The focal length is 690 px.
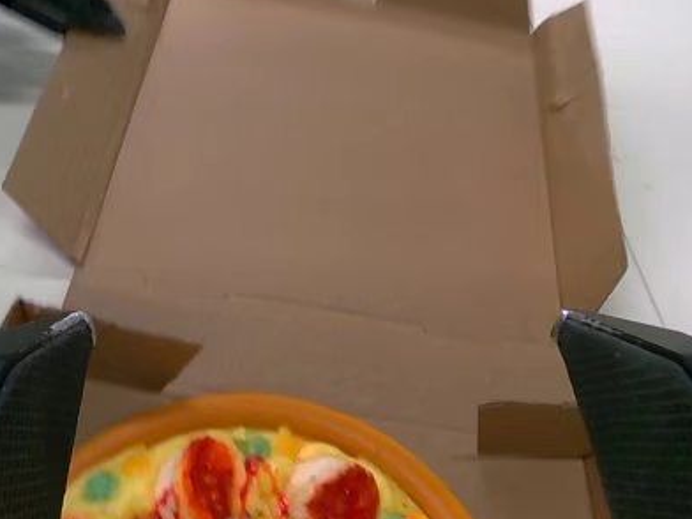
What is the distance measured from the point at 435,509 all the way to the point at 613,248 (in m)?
0.149

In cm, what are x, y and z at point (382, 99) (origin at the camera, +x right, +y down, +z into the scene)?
(1.8, -8.6, 37.8)

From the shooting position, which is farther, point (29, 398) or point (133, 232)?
point (133, 232)

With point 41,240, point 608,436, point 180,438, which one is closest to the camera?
point 608,436

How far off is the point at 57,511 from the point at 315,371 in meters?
0.192

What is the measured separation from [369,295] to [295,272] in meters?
0.033

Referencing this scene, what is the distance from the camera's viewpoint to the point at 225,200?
1.034 ft

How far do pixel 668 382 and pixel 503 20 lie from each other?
38.3cm

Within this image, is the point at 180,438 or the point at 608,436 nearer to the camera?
the point at 608,436

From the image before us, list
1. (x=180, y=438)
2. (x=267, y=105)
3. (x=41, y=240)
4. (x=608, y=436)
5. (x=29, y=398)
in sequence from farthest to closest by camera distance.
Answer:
(x=267, y=105)
(x=41, y=240)
(x=180, y=438)
(x=608, y=436)
(x=29, y=398)

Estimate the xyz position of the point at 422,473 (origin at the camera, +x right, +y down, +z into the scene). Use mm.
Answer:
(25, 71, 232)

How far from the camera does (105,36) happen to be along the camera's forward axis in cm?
33.8

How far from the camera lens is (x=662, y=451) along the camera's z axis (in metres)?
0.081

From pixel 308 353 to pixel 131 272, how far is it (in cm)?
8.1

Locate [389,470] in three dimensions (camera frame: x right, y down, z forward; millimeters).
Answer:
(14, 70, 231)

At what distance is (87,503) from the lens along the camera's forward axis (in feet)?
0.665

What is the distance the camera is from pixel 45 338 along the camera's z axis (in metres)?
0.082

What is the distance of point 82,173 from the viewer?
0.978 feet

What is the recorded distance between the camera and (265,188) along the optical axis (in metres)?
0.326

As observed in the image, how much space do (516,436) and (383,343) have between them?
6.2cm

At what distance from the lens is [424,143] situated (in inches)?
14.32

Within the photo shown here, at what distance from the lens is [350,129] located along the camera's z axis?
0.360 m
